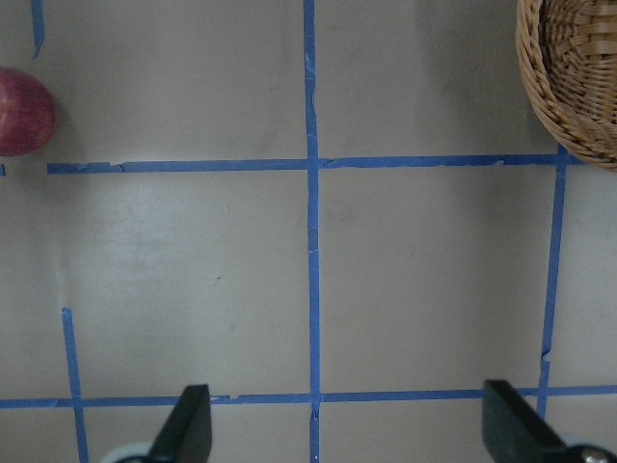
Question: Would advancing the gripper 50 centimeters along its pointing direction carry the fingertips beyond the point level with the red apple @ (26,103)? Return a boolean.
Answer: true

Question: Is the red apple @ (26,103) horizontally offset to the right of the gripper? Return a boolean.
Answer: false

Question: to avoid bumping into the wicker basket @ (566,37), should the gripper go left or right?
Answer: left

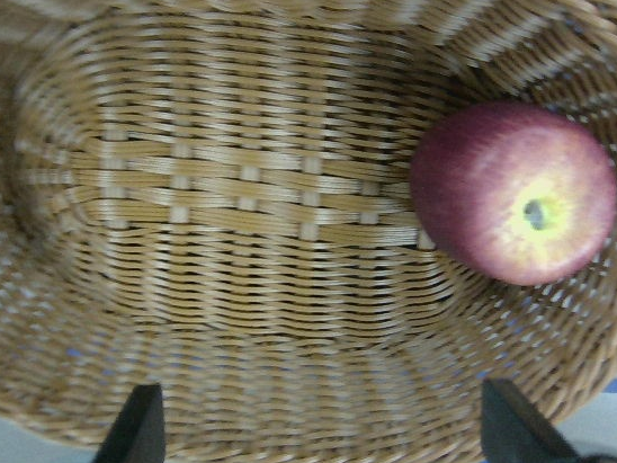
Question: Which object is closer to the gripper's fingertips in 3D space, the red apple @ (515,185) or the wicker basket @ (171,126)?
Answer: red apple

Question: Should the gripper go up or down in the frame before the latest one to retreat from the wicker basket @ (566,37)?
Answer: down

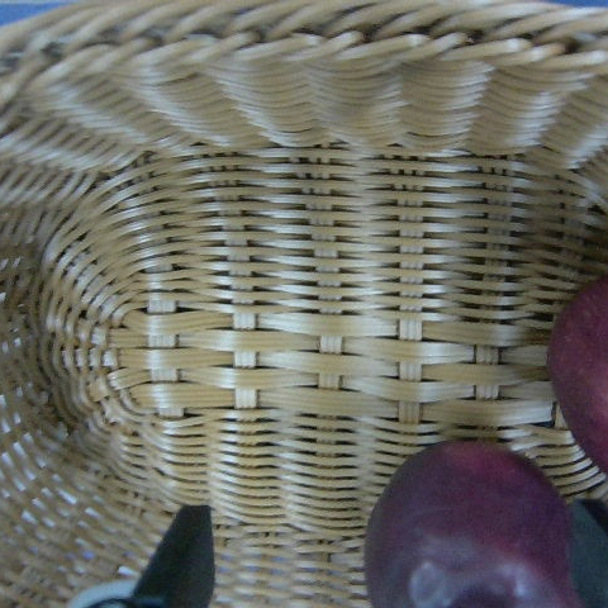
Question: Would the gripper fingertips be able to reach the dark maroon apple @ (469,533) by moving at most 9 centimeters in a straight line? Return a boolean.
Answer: true

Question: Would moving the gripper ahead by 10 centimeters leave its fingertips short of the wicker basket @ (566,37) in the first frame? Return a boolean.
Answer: true

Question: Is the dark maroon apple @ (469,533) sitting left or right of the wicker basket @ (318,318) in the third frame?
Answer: right

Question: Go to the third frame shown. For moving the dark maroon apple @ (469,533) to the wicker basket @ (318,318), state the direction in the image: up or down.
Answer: up

